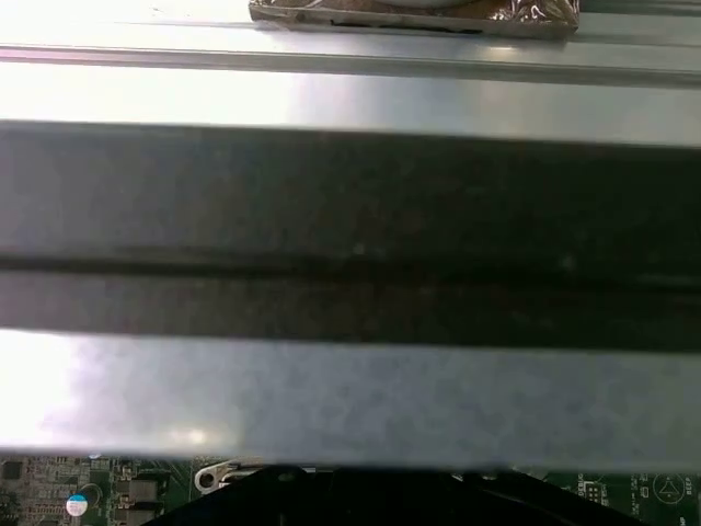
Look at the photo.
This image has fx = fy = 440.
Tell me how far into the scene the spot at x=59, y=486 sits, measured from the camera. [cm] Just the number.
16.3
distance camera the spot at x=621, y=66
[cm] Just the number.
21.3
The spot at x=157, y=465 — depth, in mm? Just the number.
165
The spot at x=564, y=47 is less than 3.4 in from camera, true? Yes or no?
no
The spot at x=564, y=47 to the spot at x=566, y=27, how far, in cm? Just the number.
1.0
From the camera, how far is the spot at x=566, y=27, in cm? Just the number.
20.6
